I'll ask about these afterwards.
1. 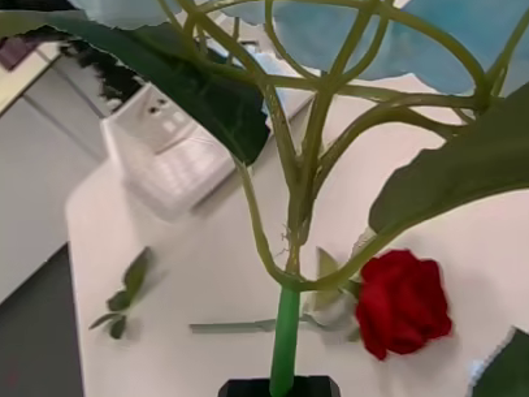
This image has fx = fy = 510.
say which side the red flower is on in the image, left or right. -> Right.
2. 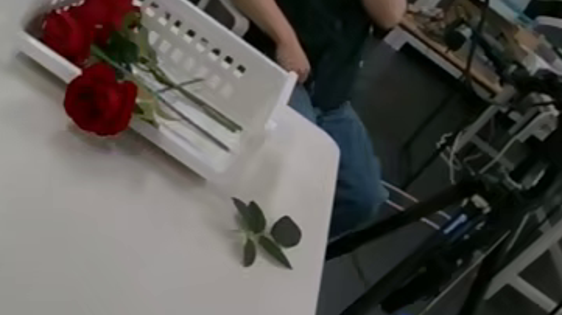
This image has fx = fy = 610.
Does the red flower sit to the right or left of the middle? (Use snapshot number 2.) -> Left.
